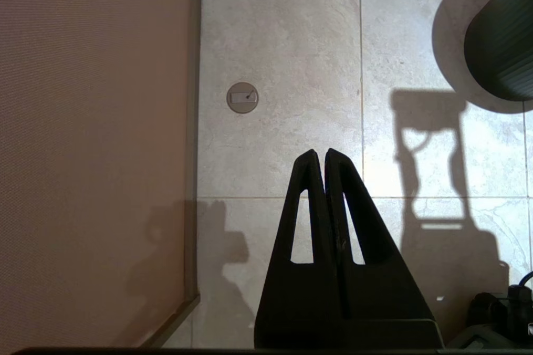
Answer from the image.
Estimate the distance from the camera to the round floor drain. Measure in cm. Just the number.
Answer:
63.0
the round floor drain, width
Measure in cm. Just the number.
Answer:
5.7
